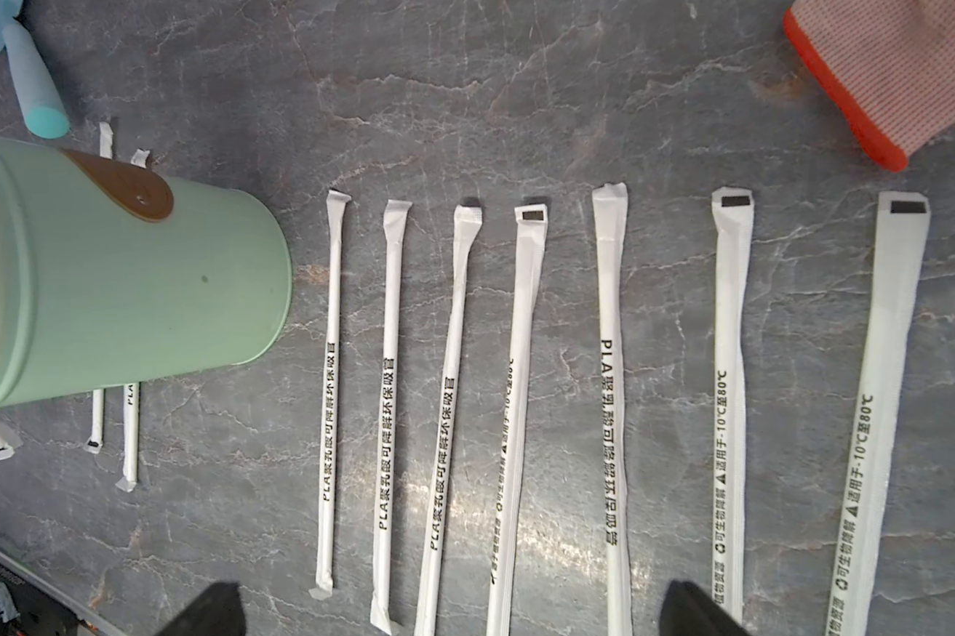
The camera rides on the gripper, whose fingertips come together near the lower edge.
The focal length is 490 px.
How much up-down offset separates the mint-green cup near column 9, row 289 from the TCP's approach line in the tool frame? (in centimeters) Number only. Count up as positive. 2.6
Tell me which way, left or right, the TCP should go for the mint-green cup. left
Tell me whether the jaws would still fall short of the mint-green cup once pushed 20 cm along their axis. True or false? false
